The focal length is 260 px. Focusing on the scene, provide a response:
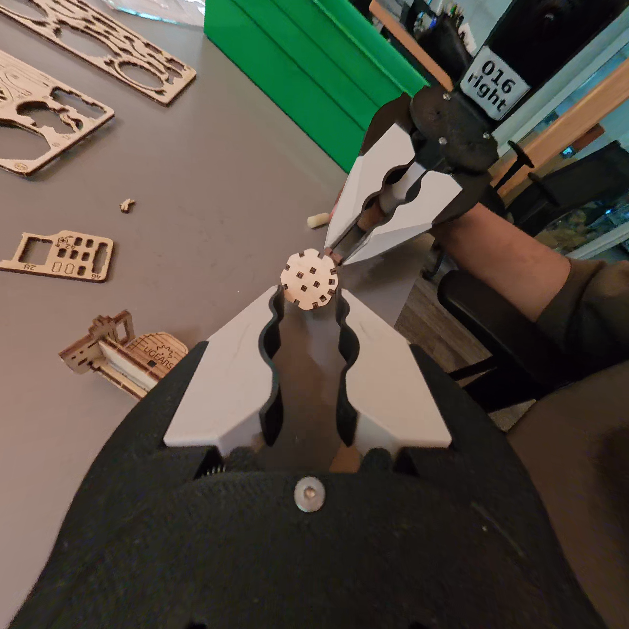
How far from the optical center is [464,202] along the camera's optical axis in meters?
0.176

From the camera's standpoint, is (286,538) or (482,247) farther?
(482,247)

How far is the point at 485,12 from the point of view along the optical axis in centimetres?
414.1

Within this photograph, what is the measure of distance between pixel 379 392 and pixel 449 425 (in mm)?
19

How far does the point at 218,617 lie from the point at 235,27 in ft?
1.555

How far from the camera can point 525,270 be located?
0.970 feet

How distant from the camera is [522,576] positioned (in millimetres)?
41

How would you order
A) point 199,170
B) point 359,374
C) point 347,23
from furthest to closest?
1. point 347,23
2. point 199,170
3. point 359,374

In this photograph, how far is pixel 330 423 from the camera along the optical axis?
163 mm

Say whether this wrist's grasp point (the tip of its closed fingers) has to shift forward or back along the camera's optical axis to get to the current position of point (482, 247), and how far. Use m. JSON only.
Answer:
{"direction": "forward", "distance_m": 0.147}

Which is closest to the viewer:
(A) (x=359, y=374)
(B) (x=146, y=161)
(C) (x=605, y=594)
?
(A) (x=359, y=374)

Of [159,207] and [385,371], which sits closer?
[385,371]

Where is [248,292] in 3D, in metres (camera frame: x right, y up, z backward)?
(-0.045, 0.015, -0.180)

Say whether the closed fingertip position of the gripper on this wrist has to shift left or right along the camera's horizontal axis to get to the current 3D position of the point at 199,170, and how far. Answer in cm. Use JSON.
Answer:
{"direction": "left", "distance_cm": 9.3}

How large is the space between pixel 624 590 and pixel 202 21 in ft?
2.088

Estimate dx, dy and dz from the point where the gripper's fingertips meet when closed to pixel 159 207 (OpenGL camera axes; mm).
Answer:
(-103, 57, -23)

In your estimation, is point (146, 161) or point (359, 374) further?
point (146, 161)

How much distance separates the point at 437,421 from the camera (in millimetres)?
68

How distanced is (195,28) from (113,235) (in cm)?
36.3

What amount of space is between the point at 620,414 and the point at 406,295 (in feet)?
0.584

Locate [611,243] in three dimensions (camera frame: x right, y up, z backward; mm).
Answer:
(3030, 720, -2693)

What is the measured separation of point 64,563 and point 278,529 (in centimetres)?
3.6

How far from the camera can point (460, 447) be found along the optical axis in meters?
0.062

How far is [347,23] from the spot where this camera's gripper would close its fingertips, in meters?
0.504

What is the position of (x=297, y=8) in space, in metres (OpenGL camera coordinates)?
(-0.017, 0.310, -0.267)

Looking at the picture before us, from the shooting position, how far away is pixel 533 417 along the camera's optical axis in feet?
0.771

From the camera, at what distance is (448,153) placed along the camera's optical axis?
0.179 m
